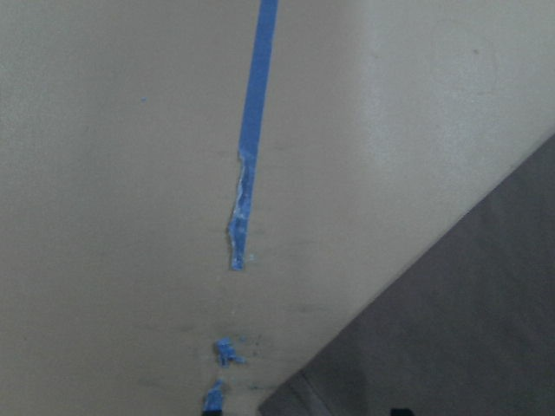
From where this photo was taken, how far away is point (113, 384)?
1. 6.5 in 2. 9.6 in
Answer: 1
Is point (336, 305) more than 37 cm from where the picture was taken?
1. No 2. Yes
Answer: 1
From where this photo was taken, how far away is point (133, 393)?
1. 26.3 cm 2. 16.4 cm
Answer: 2
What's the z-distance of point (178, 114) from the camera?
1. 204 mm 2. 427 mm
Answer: 1
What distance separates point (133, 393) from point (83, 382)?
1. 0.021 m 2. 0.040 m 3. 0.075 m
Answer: 1
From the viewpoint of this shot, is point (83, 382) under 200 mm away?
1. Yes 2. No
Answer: 1
